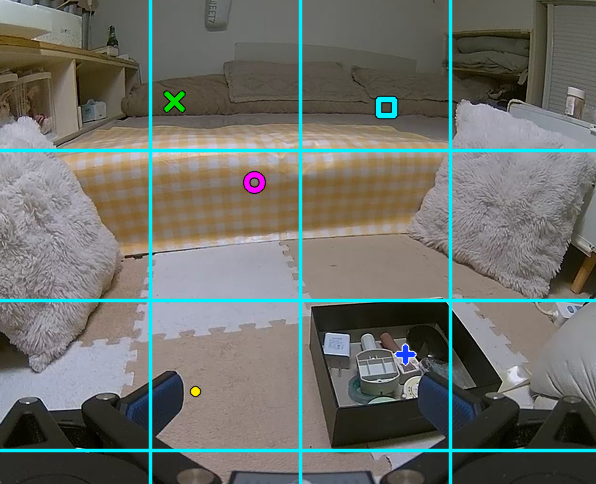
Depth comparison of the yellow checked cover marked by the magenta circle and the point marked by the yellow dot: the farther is the yellow checked cover marked by the magenta circle.
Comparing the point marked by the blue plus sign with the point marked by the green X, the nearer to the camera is the point marked by the blue plus sign.
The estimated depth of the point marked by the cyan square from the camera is 184.7 centimeters.
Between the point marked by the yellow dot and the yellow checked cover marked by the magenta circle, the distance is 43.7 centimeters.
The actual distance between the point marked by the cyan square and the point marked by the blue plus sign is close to 170.5 centimeters.
